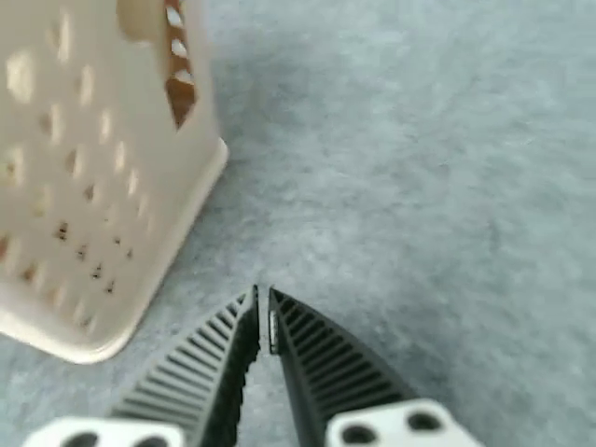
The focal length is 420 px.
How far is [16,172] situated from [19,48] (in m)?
0.029

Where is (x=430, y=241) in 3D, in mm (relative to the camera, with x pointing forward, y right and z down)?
(212, 66, 9)

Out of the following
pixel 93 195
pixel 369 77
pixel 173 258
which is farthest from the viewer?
pixel 369 77

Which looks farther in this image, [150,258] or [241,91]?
[241,91]

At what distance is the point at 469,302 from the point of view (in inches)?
7.84

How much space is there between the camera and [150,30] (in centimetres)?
14.6

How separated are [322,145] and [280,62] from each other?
69 mm

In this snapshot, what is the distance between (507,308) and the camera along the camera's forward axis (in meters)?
0.201

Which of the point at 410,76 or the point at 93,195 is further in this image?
the point at 410,76

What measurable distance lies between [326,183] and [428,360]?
9.9cm

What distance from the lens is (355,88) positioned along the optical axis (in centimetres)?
26.1

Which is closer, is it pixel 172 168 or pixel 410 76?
pixel 172 168

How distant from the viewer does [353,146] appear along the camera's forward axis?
23.9cm

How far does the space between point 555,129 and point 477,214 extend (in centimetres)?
9.2

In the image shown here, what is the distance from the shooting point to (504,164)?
0.243 m

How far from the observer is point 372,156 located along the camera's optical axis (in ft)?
0.780

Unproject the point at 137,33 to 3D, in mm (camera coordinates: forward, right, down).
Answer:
(140, -54, -64)

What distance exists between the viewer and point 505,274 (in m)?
0.209

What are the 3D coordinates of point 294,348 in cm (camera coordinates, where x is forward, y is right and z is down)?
(9.9, -0.1, 2.9)

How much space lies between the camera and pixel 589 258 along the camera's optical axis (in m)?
0.222

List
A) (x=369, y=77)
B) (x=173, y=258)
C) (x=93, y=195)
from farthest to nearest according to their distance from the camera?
(x=369, y=77) > (x=173, y=258) > (x=93, y=195)

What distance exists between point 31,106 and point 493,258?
201 mm
